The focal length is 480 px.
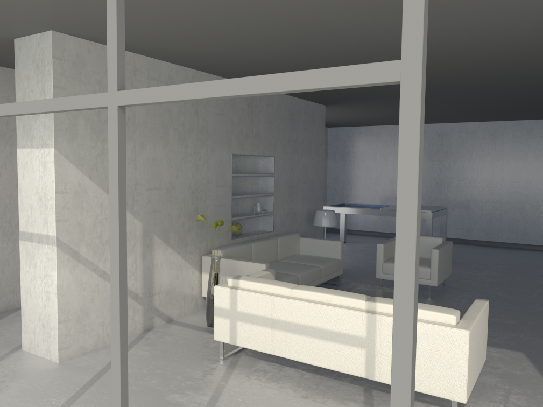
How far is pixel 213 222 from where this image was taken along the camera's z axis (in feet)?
17.1

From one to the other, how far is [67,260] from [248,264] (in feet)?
5.56

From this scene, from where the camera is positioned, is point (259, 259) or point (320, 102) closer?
point (259, 259)

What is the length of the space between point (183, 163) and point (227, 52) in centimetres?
122

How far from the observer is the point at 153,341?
13.6ft

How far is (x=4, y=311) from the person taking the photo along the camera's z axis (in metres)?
4.94

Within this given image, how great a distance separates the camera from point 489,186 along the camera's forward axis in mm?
9539

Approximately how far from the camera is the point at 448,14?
3034 millimetres

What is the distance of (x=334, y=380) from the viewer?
135 inches

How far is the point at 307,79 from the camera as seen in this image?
1.25 meters

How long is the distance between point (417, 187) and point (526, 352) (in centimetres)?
363

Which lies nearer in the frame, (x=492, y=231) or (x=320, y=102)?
(x=320, y=102)

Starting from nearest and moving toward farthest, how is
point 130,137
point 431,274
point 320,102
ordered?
1. point 130,137
2. point 431,274
3. point 320,102

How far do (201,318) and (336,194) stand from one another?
701 cm

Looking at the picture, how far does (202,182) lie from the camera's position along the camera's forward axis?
5.01 meters

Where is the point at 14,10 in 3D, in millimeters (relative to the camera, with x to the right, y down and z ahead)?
(-1646, -1235, 3053)

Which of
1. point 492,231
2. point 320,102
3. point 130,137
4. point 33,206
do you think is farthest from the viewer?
point 492,231

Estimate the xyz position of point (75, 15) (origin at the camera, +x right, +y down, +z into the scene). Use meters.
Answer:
(-1.29, -1.24, 3.15)

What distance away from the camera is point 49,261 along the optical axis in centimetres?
366

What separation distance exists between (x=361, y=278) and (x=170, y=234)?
312cm

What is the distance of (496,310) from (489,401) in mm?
2284

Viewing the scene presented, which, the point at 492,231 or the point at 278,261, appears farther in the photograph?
the point at 492,231

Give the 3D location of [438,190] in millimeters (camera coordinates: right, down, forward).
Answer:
(3517, -278, 10064)
